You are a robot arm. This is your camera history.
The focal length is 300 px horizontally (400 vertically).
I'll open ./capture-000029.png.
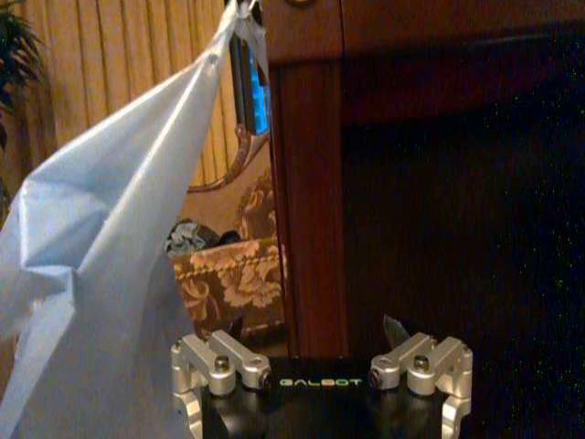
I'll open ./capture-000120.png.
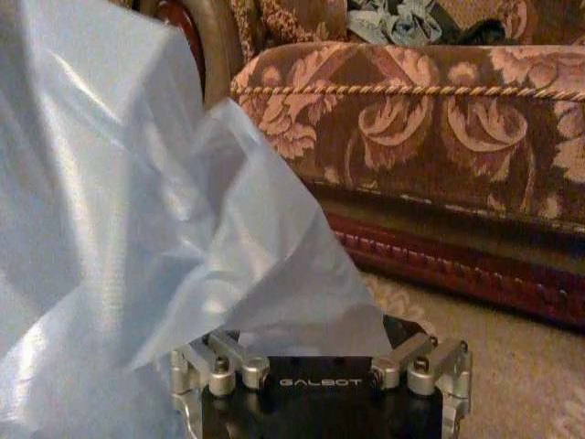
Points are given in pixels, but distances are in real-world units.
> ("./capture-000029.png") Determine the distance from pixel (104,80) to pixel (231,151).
distance from pixel (104,80) to pixel (231,151) is roughly 109 centimetres
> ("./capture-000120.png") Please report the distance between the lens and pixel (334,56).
Measured from the camera, pixel (334,56) is 63 centimetres away.
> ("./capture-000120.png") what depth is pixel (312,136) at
The distance from the camera to pixel (312,136) is 64 centimetres.
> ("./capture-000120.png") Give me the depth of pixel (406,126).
The estimated depth of pixel (406,126) from the camera is 57 centimetres.
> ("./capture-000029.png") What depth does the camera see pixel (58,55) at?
From where the picture was taken, pixel (58,55) is about 230 centimetres away.
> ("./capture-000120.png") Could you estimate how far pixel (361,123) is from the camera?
Looking through the camera, pixel (361,123) is about 60 centimetres away.
